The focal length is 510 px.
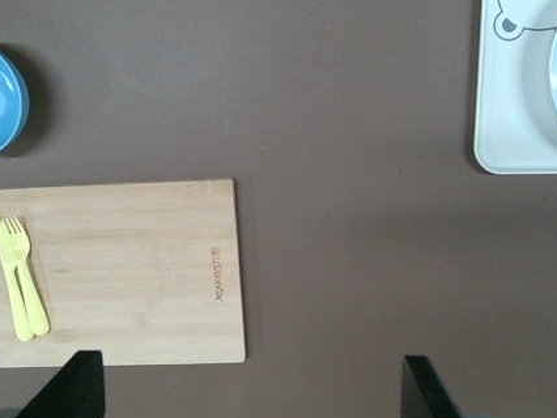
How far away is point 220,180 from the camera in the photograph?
1.998 feet

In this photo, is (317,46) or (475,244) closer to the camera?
(317,46)

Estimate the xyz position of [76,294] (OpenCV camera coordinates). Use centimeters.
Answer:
(-25.7, 10.9, 65.0)

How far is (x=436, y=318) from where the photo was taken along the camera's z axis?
0.65 m

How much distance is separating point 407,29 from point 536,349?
1.431ft

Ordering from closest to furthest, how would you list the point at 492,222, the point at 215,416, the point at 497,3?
the point at 497,3
the point at 492,222
the point at 215,416

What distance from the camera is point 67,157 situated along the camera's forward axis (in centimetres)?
62.1

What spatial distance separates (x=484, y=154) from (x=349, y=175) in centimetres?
16.1

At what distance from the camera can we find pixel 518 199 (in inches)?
23.99

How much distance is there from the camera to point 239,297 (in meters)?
0.64

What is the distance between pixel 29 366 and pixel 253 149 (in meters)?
0.41

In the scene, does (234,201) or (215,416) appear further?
(215,416)

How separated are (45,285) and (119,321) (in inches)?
4.12

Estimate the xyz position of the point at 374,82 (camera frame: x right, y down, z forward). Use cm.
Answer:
(11.3, -14.8, 58.7)

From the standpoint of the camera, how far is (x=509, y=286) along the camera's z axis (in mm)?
633

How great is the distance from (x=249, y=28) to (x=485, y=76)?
0.918 feet

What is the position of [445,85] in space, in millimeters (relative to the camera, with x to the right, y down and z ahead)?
(195, -145, 585)

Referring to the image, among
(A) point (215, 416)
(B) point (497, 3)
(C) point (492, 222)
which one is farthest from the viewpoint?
(A) point (215, 416)

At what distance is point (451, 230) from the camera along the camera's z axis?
62.2 centimetres

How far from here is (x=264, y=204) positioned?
0.62 meters

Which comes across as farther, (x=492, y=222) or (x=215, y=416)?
(x=215, y=416)

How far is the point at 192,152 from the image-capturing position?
2.011 ft

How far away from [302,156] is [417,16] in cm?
20.8
